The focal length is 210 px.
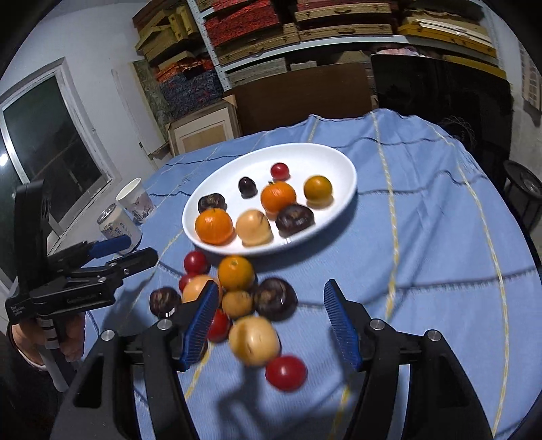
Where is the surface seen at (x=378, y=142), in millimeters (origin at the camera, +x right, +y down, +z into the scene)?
(209, -175, 348)

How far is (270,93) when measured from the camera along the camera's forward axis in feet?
3.505

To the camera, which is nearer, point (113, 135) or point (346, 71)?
point (346, 71)

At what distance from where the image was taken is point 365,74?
0.817m

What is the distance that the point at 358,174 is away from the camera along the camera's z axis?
0.299m

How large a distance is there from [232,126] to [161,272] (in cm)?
120.4

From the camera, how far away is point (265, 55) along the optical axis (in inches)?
35.79

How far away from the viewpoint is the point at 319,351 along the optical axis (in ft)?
0.482

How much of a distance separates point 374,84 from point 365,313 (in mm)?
1244

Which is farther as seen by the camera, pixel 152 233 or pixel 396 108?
pixel 396 108

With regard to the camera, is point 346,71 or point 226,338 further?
point 346,71

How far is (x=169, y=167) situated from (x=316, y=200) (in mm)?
585

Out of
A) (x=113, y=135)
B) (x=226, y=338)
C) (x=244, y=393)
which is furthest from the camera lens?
(x=113, y=135)

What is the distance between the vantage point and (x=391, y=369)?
4.9 centimetres

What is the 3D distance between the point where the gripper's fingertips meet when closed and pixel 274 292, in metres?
0.053

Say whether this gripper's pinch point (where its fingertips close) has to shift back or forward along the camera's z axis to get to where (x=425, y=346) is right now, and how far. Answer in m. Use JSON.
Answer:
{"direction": "back", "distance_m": 0.073}

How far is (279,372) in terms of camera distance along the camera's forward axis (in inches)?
4.86

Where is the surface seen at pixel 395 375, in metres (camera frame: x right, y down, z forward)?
(0.039, 0.046, 0.046)

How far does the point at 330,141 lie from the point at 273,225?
26.2cm

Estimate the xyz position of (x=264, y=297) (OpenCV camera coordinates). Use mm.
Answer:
(-7, 59, 179)

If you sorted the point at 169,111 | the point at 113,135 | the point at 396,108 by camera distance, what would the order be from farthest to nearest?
1. the point at 169,111
2. the point at 113,135
3. the point at 396,108

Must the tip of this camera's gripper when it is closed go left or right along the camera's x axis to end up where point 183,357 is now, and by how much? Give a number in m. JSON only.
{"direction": "left", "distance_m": 0.033}

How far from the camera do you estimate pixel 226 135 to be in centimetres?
126.6

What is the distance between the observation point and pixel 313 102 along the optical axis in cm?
103.5

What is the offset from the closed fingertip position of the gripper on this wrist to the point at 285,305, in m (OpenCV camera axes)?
(0.010, 0.027, 0.041)

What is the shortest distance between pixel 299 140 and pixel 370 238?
1.039 ft

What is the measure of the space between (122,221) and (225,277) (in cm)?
27.1
